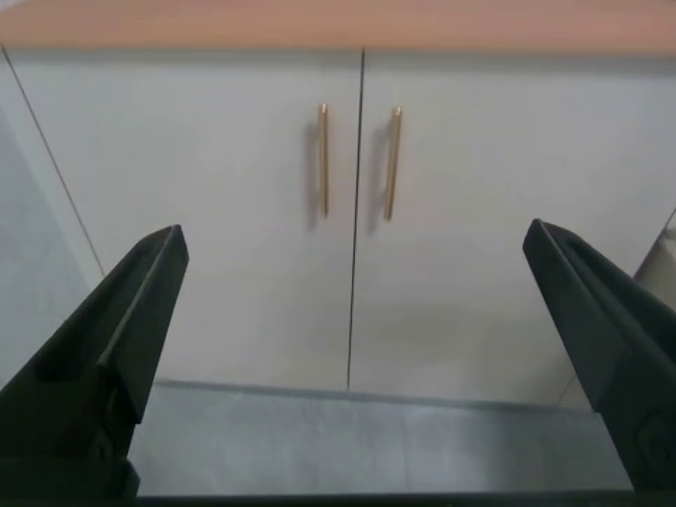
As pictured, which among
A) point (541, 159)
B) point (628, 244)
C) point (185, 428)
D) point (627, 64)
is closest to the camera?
point (627, 64)

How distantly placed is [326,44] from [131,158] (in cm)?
29.1

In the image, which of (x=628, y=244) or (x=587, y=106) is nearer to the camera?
(x=587, y=106)

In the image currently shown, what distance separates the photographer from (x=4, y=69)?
1.663 ft

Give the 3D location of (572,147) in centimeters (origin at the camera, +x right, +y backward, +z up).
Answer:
(26.8, -52.9, 12.2)

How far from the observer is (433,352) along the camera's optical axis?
805mm

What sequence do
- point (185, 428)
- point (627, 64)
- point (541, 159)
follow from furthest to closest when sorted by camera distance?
1. point (185, 428)
2. point (541, 159)
3. point (627, 64)

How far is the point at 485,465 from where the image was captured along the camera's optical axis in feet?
2.978

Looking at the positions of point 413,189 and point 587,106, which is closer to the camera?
point 587,106

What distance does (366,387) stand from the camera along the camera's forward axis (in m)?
0.891

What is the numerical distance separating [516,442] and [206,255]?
737 mm

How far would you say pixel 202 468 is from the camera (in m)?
0.895

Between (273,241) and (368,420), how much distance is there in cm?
52.0

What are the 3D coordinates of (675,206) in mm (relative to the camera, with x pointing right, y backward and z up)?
(420, -573, 59)

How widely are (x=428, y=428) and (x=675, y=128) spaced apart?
709 mm

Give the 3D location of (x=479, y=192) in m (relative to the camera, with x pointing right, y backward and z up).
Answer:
(0.176, -0.578, 0.076)

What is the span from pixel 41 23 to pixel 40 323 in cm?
39.3

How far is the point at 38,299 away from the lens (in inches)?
24.39

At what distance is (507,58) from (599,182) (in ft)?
0.668

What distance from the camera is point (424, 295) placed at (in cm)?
71.0

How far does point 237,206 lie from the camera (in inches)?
24.13

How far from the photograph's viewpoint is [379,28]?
47.3 centimetres
